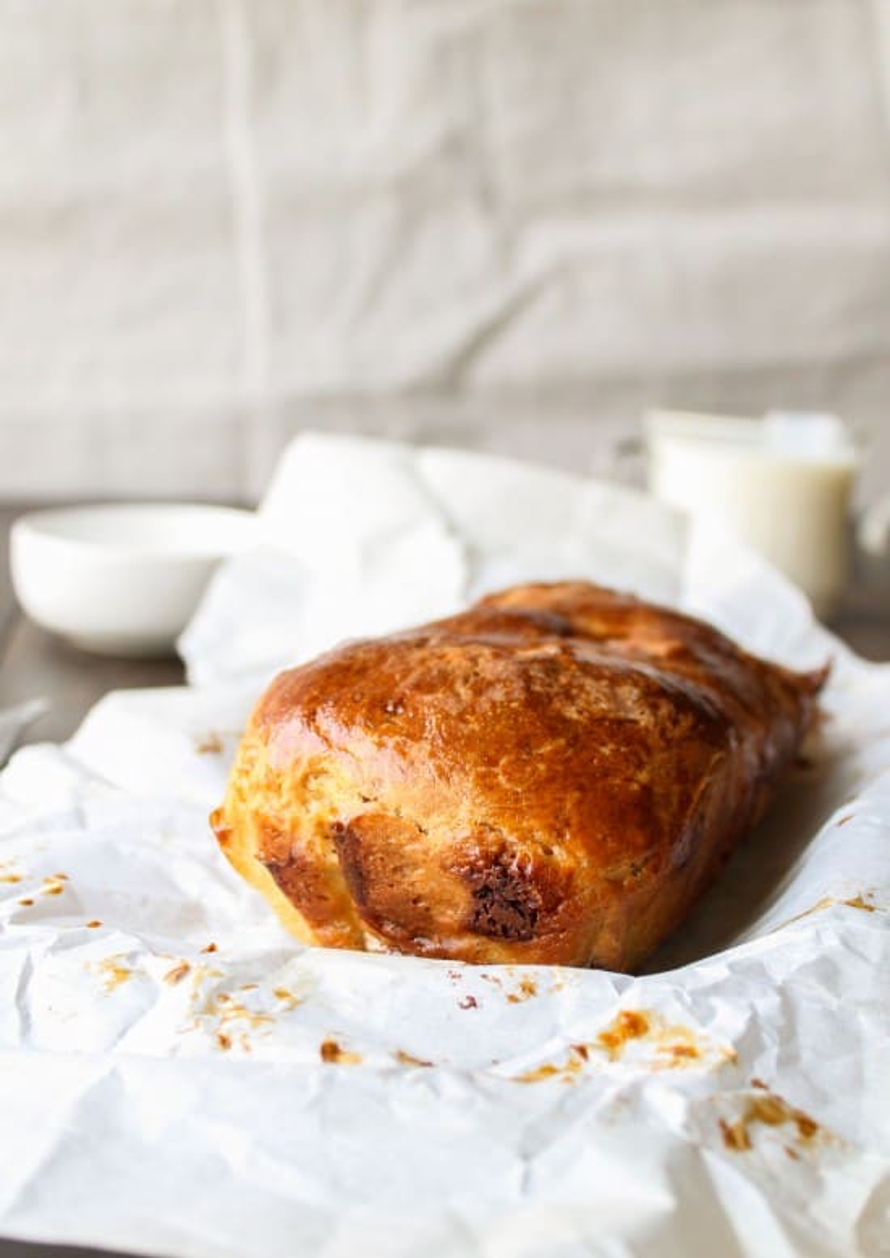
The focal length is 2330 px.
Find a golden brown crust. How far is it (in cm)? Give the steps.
Pixel: (508, 781)
Opposite edges: (217, 834), (809, 718)
Apparent size = √((809 - 217)² + (834 - 718)²) = 603 px
Physical size ≈ 17.2 cm
Depth = focal length · physical size / apparent size = 2330 · 17.2 / 603 = 66.5 cm
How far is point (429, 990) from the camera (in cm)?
60.3
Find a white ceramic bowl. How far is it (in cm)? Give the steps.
Pixel: (120, 570)
Opposite edges: (16, 586), (250, 541)
Apparent size = √((250 - 16)² + (586 - 541)²) = 238 px
Physical size ≈ 9.8 cm
Depth = focal length · physical size / apparent size = 2330 · 9.8 / 238 = 95.9 cm
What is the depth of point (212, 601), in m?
0.950
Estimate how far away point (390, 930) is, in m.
0.657
